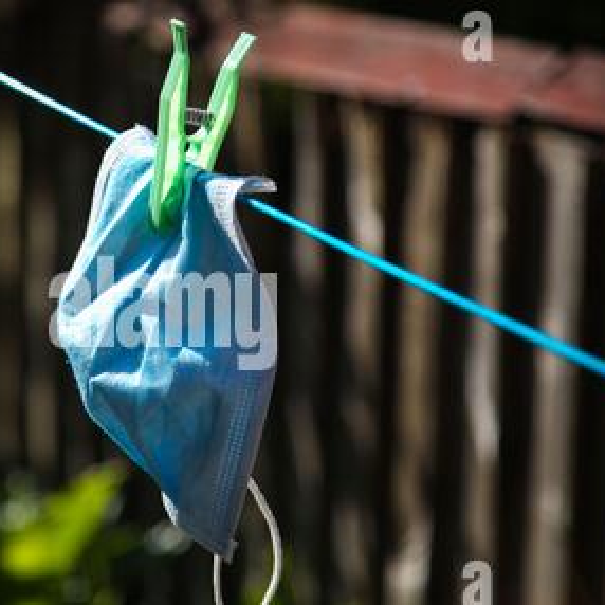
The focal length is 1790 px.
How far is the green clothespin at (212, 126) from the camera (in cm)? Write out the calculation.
Endpoints: (186, 25), (158, 228)
Actual size ≈ 25.7 cm
Apparent size = √((186 - 158)² + (228 - 25)²) = 205 px
Depth = focal length × actual size / apparent size = 1790 × 25.7 / 205 = 224.4 cm
